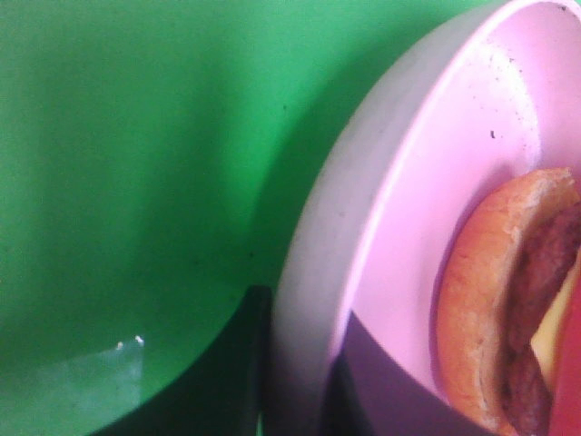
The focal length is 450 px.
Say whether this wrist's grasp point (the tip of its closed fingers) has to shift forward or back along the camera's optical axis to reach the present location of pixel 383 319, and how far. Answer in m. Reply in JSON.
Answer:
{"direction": "forward", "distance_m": 0.026}

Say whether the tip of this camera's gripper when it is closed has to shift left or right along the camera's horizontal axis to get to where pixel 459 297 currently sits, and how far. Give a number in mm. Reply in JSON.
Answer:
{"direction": "right", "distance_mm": 58}

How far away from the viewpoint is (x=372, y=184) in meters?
0.082

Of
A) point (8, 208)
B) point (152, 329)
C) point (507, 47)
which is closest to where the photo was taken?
point (8, 208)

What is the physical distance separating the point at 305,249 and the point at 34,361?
0.215 feet

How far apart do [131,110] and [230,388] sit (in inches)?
2.50

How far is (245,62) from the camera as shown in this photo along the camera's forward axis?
117 mm

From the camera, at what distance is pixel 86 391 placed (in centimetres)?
10.8

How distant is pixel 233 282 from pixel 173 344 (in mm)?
22

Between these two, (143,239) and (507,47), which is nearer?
(143,239)

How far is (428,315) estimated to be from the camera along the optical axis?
0.164 m

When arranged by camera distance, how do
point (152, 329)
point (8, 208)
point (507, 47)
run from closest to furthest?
point (8, 208) → point (152, 329) → point (507, 47)

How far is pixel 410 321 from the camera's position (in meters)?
0.158

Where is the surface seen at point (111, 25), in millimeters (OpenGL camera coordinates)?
(-39, 37, -98)

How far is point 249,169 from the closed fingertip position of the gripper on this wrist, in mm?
42

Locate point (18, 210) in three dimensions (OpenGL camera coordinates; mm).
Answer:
(-55, -2, -93)

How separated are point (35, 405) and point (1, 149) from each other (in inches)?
2.24

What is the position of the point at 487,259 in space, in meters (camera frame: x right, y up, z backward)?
(0.066, -0.019, -0.152)

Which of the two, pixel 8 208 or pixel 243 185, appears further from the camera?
pixel 243 185

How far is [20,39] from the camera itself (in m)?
0.089

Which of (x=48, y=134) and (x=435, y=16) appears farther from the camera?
(x=435, y=16)

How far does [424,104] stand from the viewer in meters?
0.087

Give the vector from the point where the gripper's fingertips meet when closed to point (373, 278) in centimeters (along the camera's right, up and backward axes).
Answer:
(2.5, 0.7, -2.1)

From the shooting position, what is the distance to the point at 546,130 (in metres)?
0.179

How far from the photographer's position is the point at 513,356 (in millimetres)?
147

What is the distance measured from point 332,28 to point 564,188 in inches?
3.77

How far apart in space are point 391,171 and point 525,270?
0.292 ft
